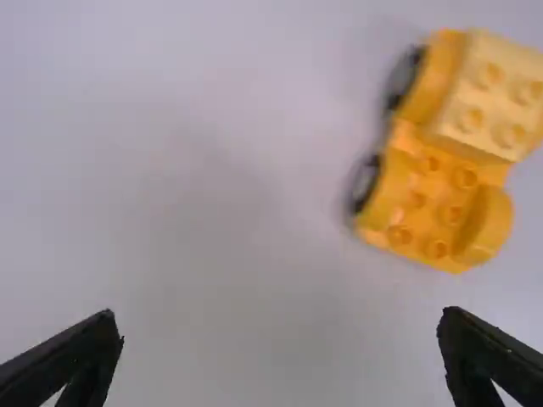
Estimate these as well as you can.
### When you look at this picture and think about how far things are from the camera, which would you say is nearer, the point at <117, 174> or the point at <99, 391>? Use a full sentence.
Weighing the point at <117, 174> against the point at <99, 391> for camera distance, the nearer is the point at <99, 391>.

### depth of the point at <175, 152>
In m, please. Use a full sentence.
The z-distance from the camera to the point at <175, 152> is 0.157 m.

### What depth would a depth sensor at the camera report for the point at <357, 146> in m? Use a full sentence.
The depth at the point at <357, 146> is 0.156 m.

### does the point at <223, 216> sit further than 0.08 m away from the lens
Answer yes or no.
yes

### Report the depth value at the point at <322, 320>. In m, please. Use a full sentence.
Relative to the camera, the point at <322, 320> sits at a depth of 0.162 m.

